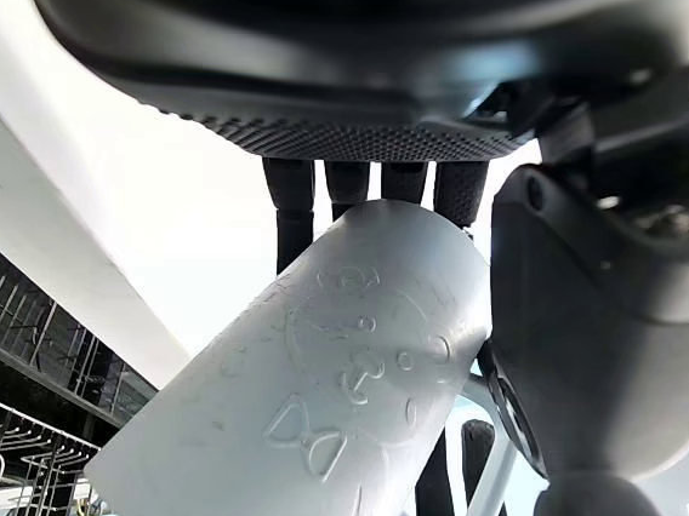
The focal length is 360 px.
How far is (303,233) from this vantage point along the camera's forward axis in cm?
13.9

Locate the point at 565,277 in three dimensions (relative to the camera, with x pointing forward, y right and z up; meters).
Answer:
(0.054, 0.035, -0.003)

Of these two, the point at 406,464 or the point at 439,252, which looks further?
the point at 439,252

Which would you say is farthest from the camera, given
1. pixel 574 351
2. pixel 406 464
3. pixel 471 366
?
pixel 471 366

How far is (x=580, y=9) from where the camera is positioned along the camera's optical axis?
1.60 inches

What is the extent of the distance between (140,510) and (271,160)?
0.088m

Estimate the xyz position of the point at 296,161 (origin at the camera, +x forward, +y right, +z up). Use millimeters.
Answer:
(117, -15, 31)

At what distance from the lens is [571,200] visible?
50 mm

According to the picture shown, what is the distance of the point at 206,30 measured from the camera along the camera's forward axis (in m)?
0.048

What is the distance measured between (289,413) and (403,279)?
1.68 inches

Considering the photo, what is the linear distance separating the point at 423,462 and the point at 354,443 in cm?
2.1

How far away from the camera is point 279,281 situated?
0.329 ft

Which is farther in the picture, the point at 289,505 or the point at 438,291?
the point at 438,291

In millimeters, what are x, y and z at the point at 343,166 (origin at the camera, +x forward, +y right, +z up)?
(115, 0, 29)

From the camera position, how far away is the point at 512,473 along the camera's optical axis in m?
0.083

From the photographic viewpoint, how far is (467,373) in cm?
9.7

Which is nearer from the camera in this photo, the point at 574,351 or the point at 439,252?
the point at 574,351

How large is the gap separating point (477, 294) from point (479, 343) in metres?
0.014

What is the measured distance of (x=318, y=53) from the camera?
50mm

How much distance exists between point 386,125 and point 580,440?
0.065 m

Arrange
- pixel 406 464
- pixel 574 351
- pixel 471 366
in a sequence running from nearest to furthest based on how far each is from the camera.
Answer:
1. pixel 574 351
2. pixel 406 464
3. pixel 471 366

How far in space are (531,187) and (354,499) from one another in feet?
0.216

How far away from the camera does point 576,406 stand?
5.8cm
